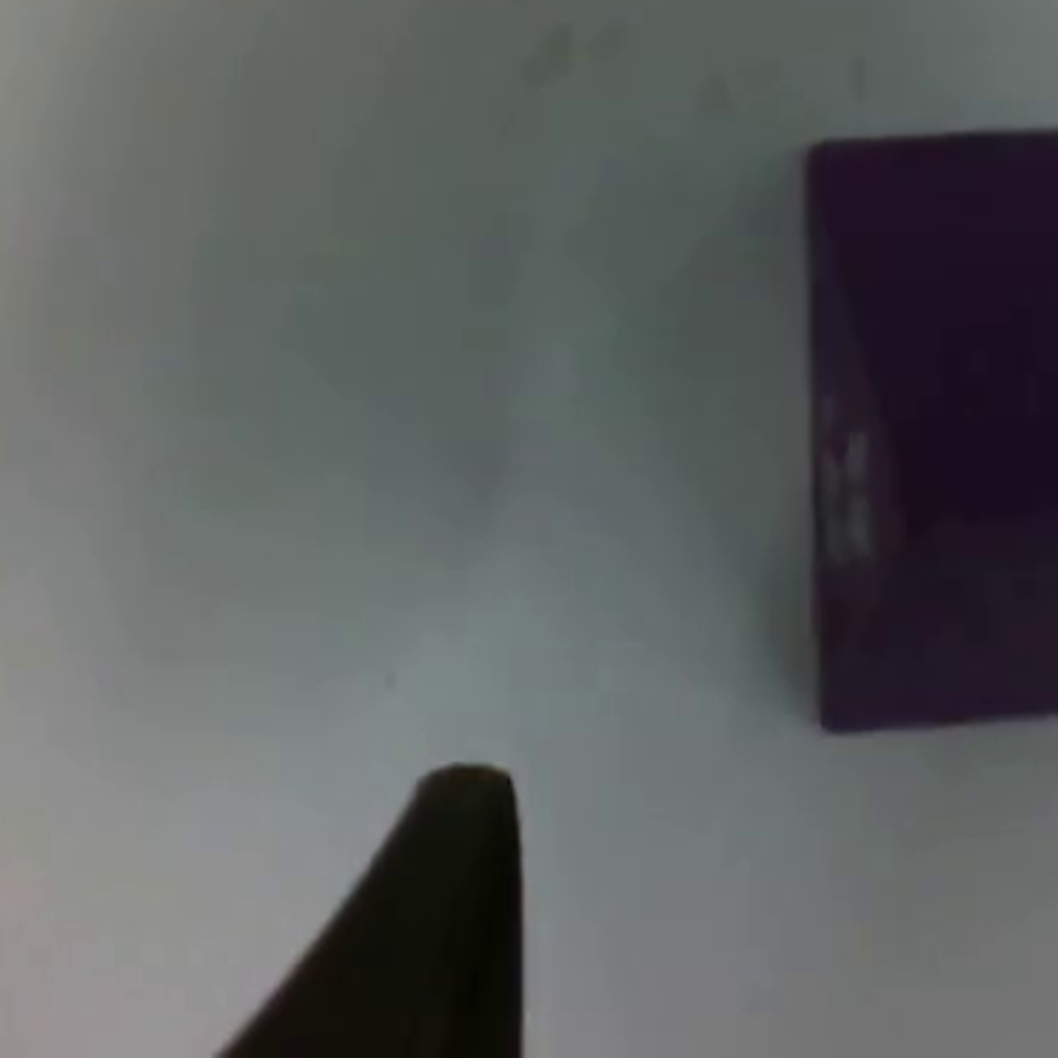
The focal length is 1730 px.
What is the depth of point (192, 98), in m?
0.155
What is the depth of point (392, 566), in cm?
16.4
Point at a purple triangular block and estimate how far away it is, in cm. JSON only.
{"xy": [999, 440], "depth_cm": 14.1}
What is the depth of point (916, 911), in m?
0.178
